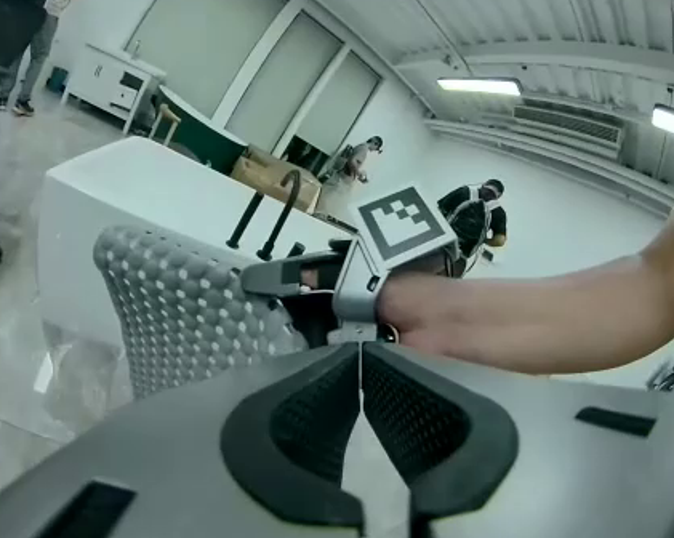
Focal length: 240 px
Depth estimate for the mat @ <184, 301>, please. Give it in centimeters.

Roughly 24.0 centimeters.

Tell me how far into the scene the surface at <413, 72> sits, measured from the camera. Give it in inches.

Estimated at 110.9 inches.

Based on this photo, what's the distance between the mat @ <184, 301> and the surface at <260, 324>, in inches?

roughly 3.5 inches

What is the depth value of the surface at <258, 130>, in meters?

Around 3.090 meters.

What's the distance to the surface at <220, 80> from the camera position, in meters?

About 2.485 meters.

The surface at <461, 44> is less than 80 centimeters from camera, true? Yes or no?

no

